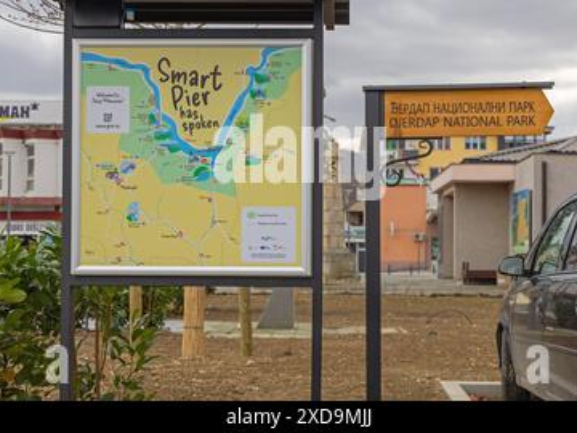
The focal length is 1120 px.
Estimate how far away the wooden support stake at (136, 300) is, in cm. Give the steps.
Edges: (135, 285), (135, 319)
Real span: about 30.8 cm
Span in pixels = 319 - 285 = 34 px
Distance from the camera = focal length * real span / span in pixels = 1120 * 30.8 / 34 = 1014.6 cm
